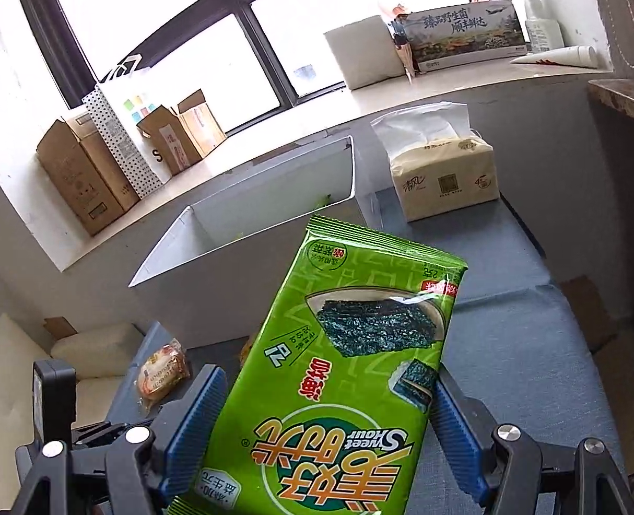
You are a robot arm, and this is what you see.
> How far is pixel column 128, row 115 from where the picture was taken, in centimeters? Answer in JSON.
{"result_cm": 78.8}
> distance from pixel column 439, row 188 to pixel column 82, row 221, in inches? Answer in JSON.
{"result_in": 42.8}
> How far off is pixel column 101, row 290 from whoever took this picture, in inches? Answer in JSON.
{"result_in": 31.5}
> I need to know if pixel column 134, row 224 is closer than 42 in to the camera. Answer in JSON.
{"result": true}
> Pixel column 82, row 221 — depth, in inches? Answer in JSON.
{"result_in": 35.0}
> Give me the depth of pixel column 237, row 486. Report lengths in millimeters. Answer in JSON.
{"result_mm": 82}
